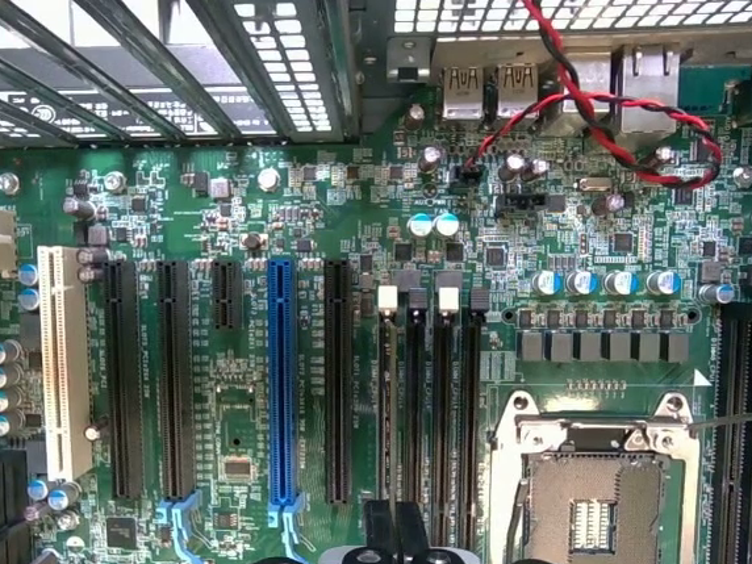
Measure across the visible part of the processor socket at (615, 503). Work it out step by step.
Real size: about 7.9 cm
Opposite edges: (485, 501), (697, 505)
Apparent size = sqrt((697 - 485)^2 + (505 - 501)^2) = 212 px
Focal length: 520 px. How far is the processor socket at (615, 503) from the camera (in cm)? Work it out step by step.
Depth = focal length * real size / apparent size = 520 * 7.9 / 212 = 19.4 cm
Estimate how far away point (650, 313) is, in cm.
18.9
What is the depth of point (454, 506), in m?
0.197
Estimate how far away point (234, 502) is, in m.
0.203
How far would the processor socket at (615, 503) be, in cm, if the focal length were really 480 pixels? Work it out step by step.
Depth = focal length * real size / apparent size = 480 * 7.9 / 212 = 17.9 cm
